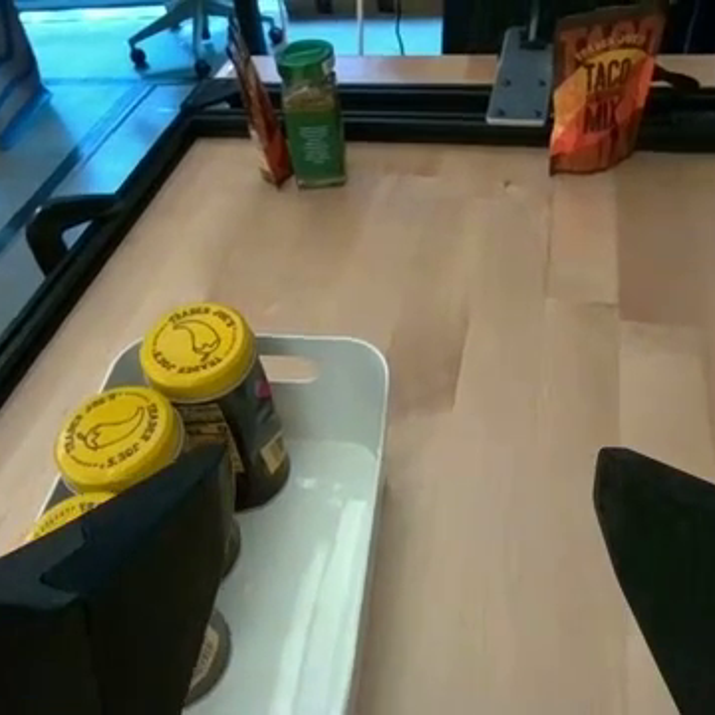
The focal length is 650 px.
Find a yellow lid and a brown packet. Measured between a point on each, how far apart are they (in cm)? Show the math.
Yellow lid: at (122, 437), depth: about 24.7 cm
Brown packet: at (606, 42), depth: about 45.1 cm
Difference across the image: about 37.3 cm
Depth difference = 45.1 - 24.7 = 20.4 cm
Straight-line distance = sqrt(difference across the image^2 + depth difference^2) = sqrt(37.3^2 + 20.4^2) = 42.5 cm
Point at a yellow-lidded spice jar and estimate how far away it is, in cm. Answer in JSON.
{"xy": [201, 364], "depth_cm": 27.0}
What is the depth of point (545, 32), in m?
0.639
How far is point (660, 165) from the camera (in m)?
0.512
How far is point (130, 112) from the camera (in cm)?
266.5
